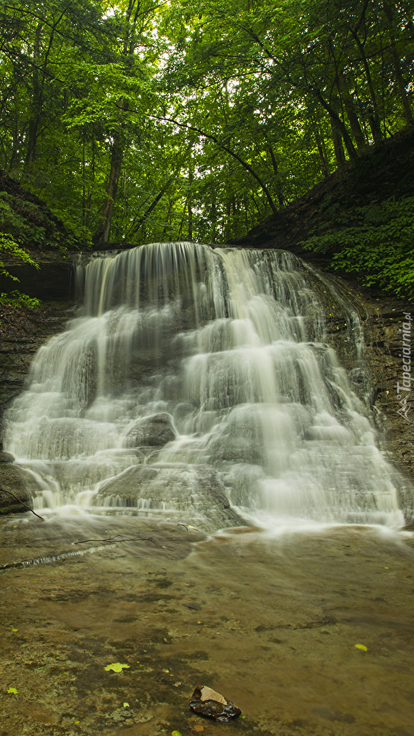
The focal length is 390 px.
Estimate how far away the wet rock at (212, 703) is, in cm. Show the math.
Edges: (194, 690), (240, 715)
Physical span ≈ 21.9 cm
Span in pixels = sqrt((240 - 194)^2 + (715 - 690)^2) = 52 px
Depth = focal length * physical span / span in pixels = 390 * 21.9 / 52 = 164.2 cm
